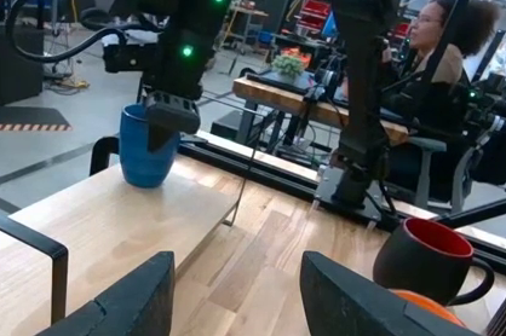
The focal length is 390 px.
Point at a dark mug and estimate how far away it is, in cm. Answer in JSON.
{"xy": [424, 262], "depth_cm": 46.1}
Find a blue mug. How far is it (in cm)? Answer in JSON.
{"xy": [147, 166], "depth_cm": 54.1}
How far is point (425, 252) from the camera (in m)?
0.458
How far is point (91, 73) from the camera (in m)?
4.742
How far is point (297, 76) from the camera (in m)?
2.032
